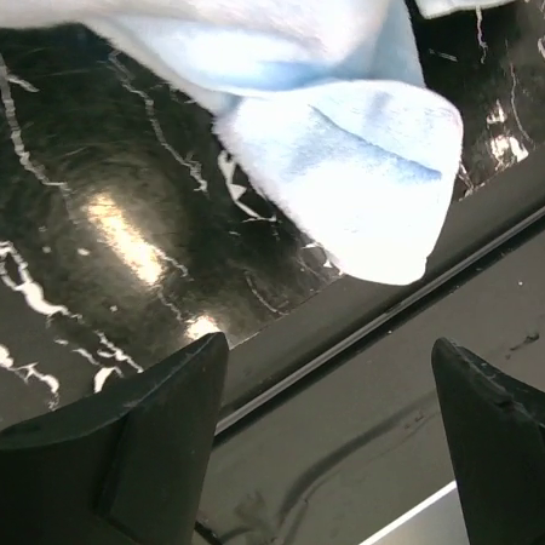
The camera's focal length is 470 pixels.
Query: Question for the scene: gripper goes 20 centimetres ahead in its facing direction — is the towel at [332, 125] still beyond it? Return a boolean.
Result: False
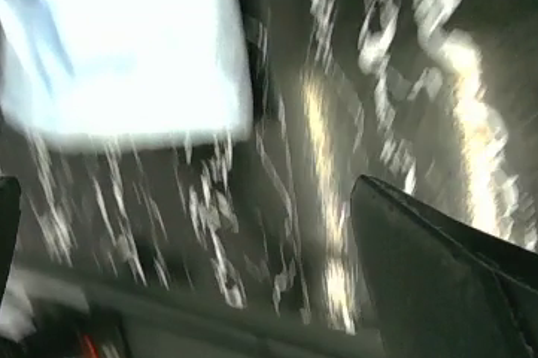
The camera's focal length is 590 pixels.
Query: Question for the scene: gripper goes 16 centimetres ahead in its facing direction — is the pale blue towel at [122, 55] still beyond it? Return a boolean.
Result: True
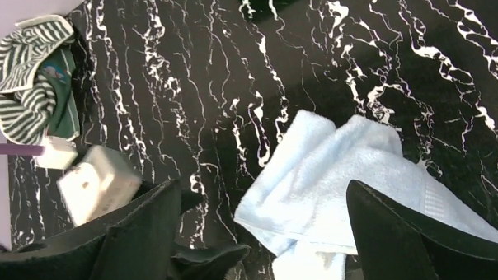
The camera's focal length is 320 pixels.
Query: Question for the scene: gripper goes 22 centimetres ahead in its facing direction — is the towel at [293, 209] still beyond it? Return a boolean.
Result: False
